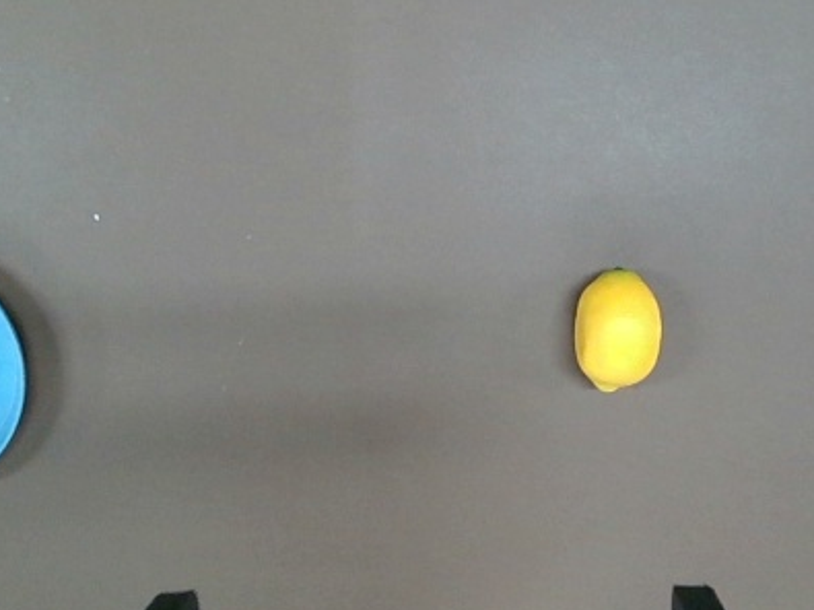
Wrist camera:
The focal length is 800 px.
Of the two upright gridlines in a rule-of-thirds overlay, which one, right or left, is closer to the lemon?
Right.
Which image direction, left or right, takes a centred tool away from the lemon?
Left.
